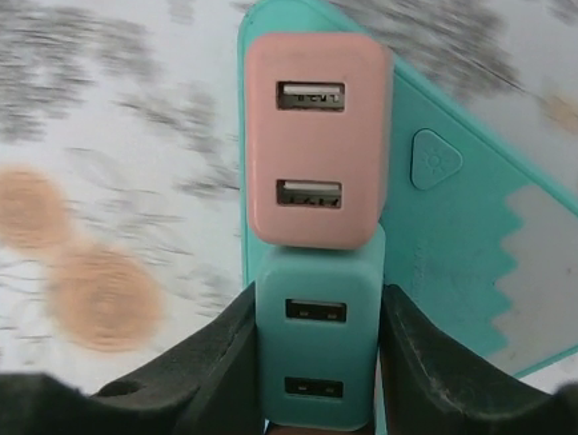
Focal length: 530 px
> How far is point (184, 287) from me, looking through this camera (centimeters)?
It's about 19.2 cm away.
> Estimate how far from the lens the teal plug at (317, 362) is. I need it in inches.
Roughly 4.3 in from the viewpoint.
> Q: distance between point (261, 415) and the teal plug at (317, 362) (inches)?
Estimated: 0.8 in.
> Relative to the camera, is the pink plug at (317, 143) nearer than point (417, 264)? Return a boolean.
True
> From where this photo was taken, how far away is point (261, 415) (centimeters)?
About 11.9 cm.
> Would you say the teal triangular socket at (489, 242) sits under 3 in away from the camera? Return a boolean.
False
